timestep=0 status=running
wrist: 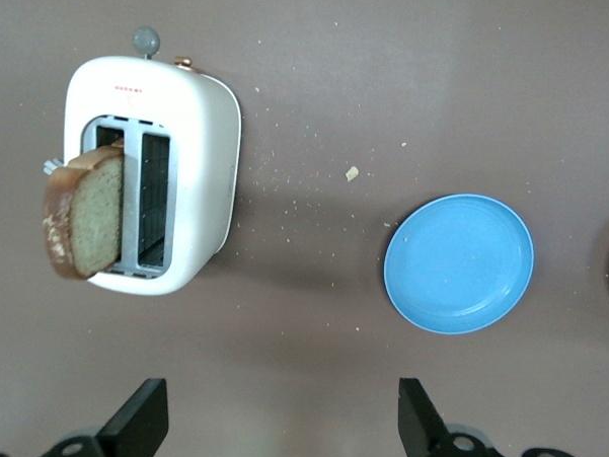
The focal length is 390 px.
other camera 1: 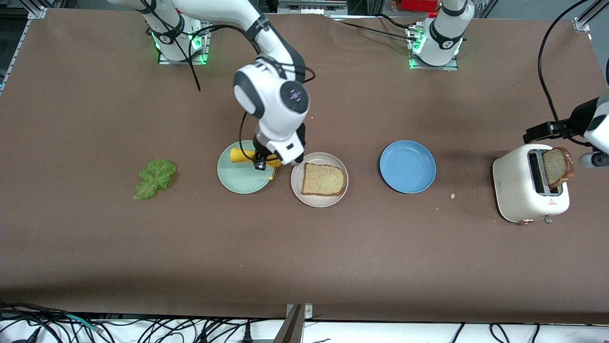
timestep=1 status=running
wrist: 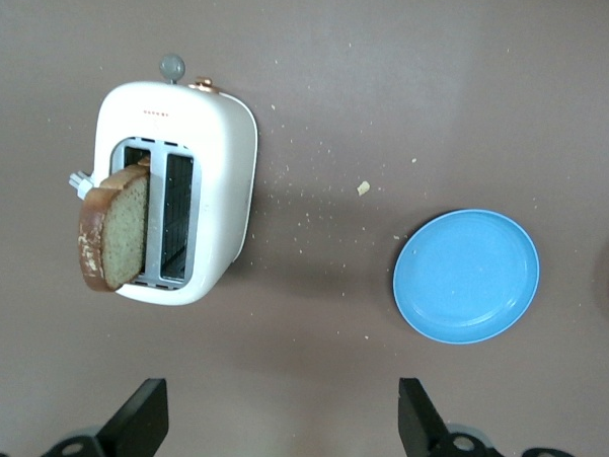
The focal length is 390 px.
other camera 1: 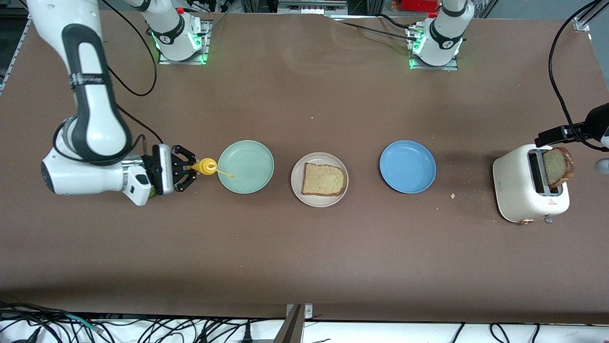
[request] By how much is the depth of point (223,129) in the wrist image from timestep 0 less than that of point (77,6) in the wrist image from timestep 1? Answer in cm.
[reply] 8.5 centimeters.
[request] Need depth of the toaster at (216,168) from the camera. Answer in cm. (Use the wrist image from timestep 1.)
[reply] Around 37.1 centimeters.
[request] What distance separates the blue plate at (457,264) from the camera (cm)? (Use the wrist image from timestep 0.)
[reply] Around 53.3 centimeters.
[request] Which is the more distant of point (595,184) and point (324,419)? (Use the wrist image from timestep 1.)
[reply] Point (324,419).
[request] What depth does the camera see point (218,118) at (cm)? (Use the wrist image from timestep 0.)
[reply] Around 38.6 centimeters.
